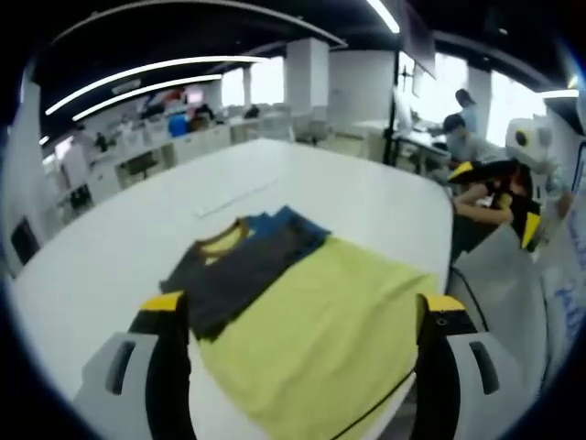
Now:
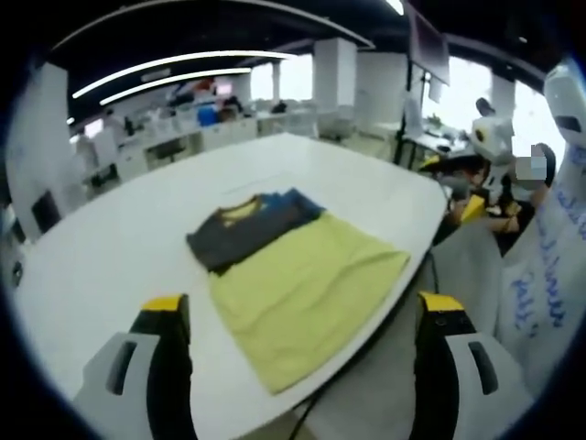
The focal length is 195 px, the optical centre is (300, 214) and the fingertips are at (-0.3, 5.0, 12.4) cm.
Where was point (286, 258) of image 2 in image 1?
[295, 306]
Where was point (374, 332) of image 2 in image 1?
[416, 374]
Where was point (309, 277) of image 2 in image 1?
[332, 323]
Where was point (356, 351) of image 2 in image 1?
[399, 405]
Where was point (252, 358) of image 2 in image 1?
out of view
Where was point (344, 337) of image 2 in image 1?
[388, 393]
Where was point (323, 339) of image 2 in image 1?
[365, 397]
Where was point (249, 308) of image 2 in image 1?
[263, 379]
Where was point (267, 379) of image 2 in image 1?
out of view
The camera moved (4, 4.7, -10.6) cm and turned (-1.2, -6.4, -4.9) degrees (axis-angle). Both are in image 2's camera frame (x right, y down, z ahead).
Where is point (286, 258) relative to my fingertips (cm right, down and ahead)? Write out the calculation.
In image 1: (295, 306)
Lens distortion: too large to triangulate
Depth ≈ 38.4 cm
Right of the camera = (x − centre x) × depth / focal length = (286 − 300) × 38.4 / 195 = -2.8 cm
Down from the camera = (y − centre y) × depth / focal length = (258 − 214) × 38.4 / 195 = 8.7 cm
From the fingertips = (right, down, depth) − fingertips = (-2.8, 8.7, 38.4) − (-0.3, 5.0, 12.4) = (-2.5, 3.7, 26.0) cm
Would the fingertips close on that exact spot? no
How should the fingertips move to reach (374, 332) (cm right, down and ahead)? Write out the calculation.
In image 1: (416, 374)
Lens distortion: too large to triangulate
Depth ≈ 26.3 cm
Right of the camera ≈ 12.3 cm
Down from the camera ≈ 19.4 cm
From the fingertips = (right, down, depth) − fingertips = (12.3, 19.4, 26.3) − (-0.3, 5.0, 12.4) = (12.6, 14.4, 13.9) cm
Would the fingertips close on that exact spot? no
